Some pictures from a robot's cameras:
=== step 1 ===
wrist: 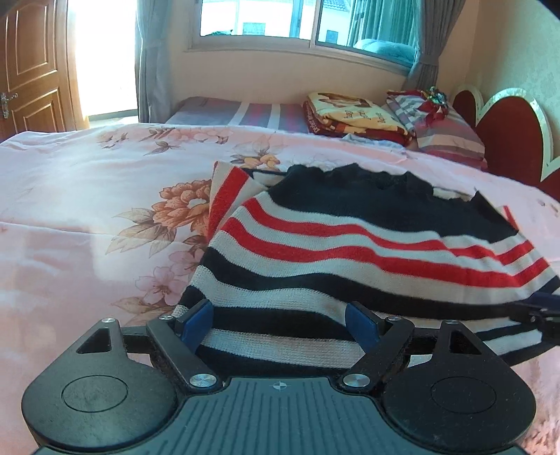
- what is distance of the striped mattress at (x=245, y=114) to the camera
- Seen from the camera, the striped mattress at (x=245, y=114) lies at a depth of 1372 mm.
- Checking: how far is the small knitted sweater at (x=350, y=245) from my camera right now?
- The scene depth at the small knitted sweater at (x=350, y=245) is 208 mm.
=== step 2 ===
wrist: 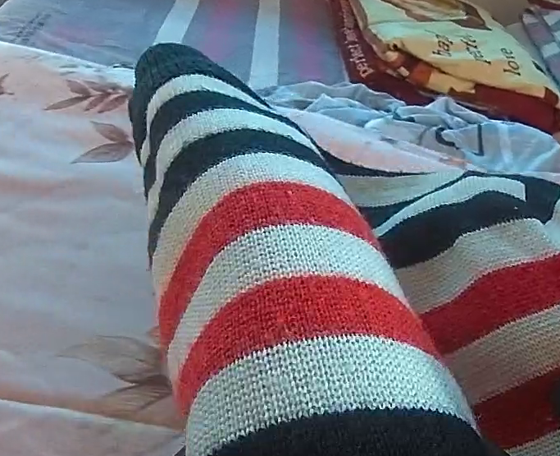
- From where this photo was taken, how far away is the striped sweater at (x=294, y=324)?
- The depth of the striped sweater at (x=294, y=324) is 129 mm.
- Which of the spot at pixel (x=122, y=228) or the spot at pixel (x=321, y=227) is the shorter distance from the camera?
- Between the spot at pixel (x=321, y=227) and the spot at pixel (x=122, y=228), the nearer to the camera turns out to be the spot at pixel (x=321, y=227).
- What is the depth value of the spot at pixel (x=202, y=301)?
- The depth of the spot at pixel (x=202, y=301) is 145 mm.
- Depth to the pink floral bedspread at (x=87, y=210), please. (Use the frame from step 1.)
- The distance between the lens and the pink floral bedspread at (x=87, y=210) is 248 mm.
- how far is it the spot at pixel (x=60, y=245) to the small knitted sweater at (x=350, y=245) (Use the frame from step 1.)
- Straight-line distance, the spot at pixel (x=60, y=245) to the small knitted sweater at (x=350, y=245): 290 mm.
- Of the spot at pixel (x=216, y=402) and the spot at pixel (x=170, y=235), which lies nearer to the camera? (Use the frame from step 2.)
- Of the spot at pixel (x=216, y=402) and the spot at pixel (x=170, y=235), the shallower in depth is the spot at pixel (x=216, y=402).
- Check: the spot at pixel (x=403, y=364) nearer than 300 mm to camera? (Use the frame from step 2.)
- yep
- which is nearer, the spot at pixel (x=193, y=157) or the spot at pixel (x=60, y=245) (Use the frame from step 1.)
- Between the spot at pixel (x=193, y=157) and the spot at pixel (x=60, y=245), the one more in the foreground is the spot at pixel (x=60, y=245).
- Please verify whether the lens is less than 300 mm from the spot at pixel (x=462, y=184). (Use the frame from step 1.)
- nope
